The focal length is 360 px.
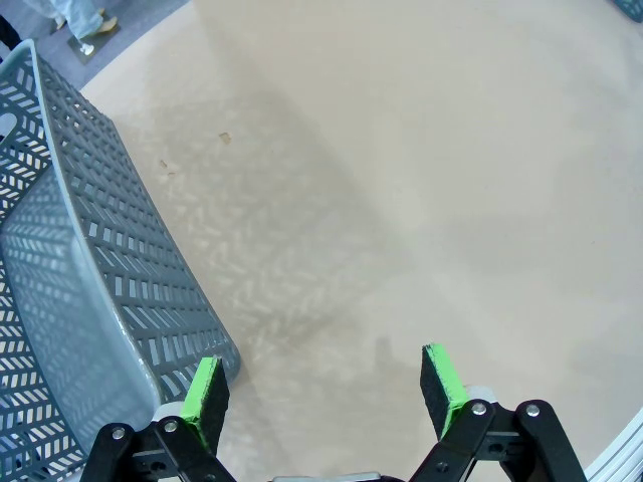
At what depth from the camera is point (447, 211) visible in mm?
248

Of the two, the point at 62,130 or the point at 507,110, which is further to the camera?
the point at 507,110

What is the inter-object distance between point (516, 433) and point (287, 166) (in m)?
0.232

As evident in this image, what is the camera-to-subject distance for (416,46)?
273mm

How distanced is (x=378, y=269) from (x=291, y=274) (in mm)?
61

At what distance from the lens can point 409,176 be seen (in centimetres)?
25.6

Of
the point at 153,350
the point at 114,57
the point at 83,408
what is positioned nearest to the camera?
the point at 153,350

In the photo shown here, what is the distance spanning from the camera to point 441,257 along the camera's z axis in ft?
0.799

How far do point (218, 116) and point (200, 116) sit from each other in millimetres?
18

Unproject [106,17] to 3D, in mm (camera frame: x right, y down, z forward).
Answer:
(-1154, -1223, 1463)

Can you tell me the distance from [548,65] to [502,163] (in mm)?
121

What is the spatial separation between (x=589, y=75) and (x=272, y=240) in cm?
32.9

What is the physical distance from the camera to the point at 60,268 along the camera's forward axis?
0.282m

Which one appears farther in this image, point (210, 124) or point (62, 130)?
point (210, 124)

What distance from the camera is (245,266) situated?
0.261 m

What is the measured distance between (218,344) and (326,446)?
0.348 ft

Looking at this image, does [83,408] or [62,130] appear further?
[83,408]

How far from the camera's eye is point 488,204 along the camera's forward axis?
0.802 ft

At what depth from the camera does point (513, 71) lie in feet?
0.848

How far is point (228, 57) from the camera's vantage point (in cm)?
29.6

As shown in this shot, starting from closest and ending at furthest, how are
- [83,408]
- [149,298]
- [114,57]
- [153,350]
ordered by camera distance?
[153,350]
[149,298]
[83,408]
[114,57]

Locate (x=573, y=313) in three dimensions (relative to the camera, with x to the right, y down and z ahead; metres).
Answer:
(0.191, 0.054, 0.222)

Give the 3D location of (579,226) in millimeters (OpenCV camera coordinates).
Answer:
(203, -12, 232)
